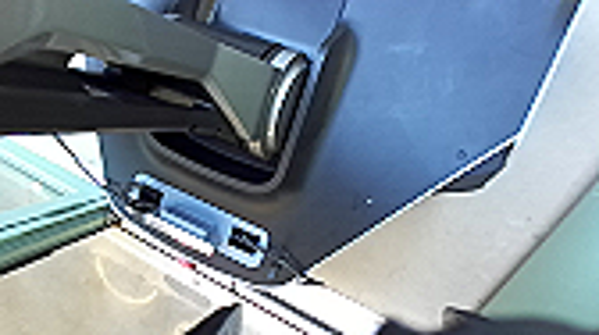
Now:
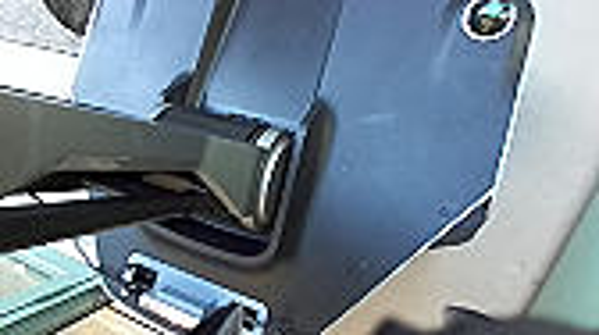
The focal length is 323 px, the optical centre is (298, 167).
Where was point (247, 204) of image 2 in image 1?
[256, 127]
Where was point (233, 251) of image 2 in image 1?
[236, 176]
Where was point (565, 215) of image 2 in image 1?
[582, 174]
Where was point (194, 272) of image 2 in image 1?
[200, 197]
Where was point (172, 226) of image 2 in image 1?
[180, 147]
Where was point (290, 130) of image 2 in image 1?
[308, 55]
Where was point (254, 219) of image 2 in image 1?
[262, 145]
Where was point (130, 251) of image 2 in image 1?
[137, 170]
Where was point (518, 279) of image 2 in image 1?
[520, 233]
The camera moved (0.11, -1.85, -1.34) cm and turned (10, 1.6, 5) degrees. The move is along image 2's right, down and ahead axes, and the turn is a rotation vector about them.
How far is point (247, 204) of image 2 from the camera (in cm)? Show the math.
In image 1: (256, 127)
Lens distortion: small
Without the rotation = (256, 127) rotated by (-10, -1.6, -5) degrees = (246, 188)
Shift in y = 188 - 204 = -16 px
Pixels from centre = 188 - 167 = 21 px
Depth = (focal length × move down - pixels from centre × move ahead) / shift = (323 × (-1.85) - 21 × (-1.34)) / (-16) = (-597.55 - (-28.14)) / (-16) = -569.41 / (-16) = 35.6 cm
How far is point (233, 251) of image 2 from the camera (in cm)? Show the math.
In image 1: (236, 176)
Lens distortion: small
Without the rotation = (236, 176) rotated by (-10, -1.6, -5) degrees = (229, 239)
Shift in y = 239 - 251 = -12 px
Pixels from centre = 239 - 167 = 72 px
Depth = (focal length × move down - pixels from centre × move ahead) / shift = (323 × (-1.85) - 72 × (-1.34)) / (-12) = (-597.55 - (-96.48)) / (-12) = -501.07 / (-12) = 41.8 cm
